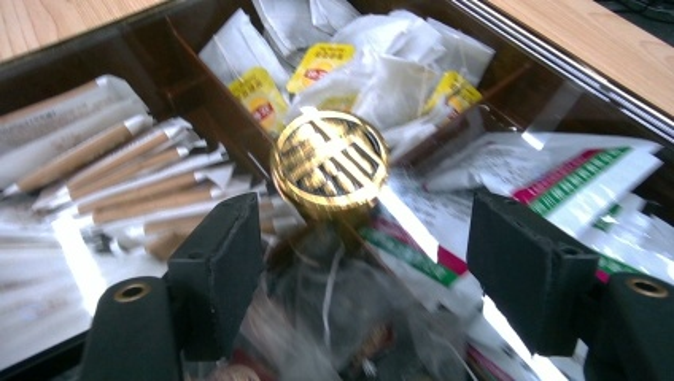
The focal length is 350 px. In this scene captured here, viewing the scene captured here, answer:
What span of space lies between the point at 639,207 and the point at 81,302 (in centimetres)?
21.4

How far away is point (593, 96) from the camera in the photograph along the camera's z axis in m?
0.142

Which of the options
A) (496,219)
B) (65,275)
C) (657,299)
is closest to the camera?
(657,299)

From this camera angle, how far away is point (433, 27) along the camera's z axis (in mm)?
179

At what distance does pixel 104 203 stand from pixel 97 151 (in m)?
0.023

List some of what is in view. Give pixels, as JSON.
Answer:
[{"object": "round gold knob", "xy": [331, 164]}]

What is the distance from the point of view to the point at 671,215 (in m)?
0.140

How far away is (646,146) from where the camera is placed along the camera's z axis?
0.451ft

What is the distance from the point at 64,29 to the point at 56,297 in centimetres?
22.3

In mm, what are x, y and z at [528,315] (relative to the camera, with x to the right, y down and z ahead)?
(41, 27, 74)

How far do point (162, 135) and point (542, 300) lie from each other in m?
0.150

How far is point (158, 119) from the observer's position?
16.9 cm

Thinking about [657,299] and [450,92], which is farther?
[450,92]

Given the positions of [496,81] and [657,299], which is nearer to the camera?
[657,299]

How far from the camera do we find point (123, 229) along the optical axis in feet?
0.424

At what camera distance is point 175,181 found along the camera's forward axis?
0.143 meters

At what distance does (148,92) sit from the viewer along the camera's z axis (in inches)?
6.34

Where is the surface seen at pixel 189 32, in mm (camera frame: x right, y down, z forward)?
(-67, -72, 157)
